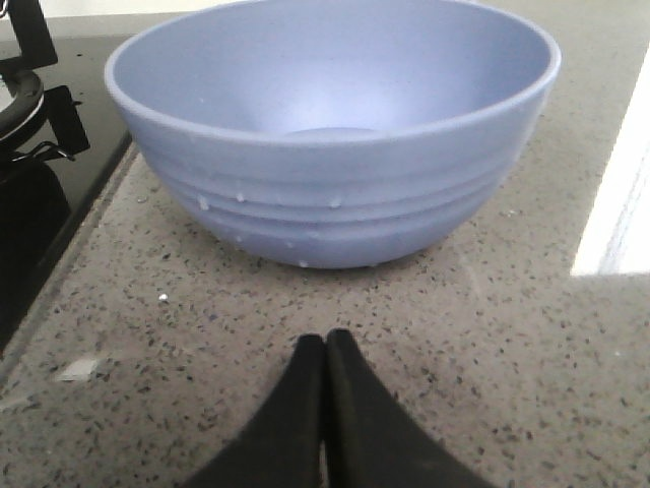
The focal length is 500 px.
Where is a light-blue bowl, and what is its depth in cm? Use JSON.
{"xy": [269, 162], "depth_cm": 12.0}
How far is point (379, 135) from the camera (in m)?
0.115
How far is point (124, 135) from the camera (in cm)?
27.6
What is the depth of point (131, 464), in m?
0.131
